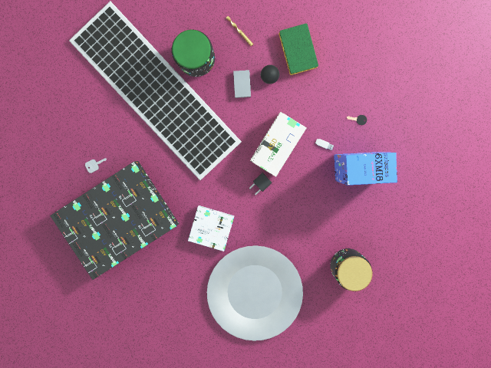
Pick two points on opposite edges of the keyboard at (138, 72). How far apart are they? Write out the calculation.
Real size ≈ 43.2 cm
Endpoints: (89, 21), (221, 160)
Size in pixels = √((221 - 89)² + (160 - 21)²) = 192 px
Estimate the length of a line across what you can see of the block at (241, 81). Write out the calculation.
Real size ≈ 5.9 cm
Endpoints: (241, 70), (243, 96)
Size in pixels = √((243 - 241)² + (96 - 70)²) = 26 px
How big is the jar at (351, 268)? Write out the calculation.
Real size ≈ 7.9 cm
Endpoints: (338, 282), (364, 256)
Size in pixels = √((364 - 338)² + (282 - 256)²) = 37 px
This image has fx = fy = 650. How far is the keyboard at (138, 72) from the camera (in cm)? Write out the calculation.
Distance from the camera = focal length × real size / size in pixels = 650 × 43.2 / 192 = 146.3 cm
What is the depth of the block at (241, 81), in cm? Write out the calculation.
Distance from the camera = focal length × real size / size in pixels = 650 × 5.9 / 26 = 147.5 cm
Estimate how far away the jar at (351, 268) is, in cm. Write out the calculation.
Distance from the camera = focal length × real size / size in pixels = 650 × 7.9 / 37 = 138.8 cm
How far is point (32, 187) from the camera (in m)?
1.496
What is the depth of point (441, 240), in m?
1.502
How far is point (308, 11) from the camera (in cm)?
147.3
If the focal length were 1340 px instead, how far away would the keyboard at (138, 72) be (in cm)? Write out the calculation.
Distance from the camera = focal length × real size / size in pixels = 1340 × 43.2 / 192 = 301.5 cm
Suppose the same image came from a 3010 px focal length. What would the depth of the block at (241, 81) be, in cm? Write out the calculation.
Distance from the camera = focal length × real size / size in pixels = 3010 × 5.9 / 26 = 683.0 cm
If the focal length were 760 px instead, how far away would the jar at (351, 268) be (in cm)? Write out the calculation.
Distance from the camera = focal length × real size / size in pixels = 760 × 7.9 / 37 = 162.3 cm
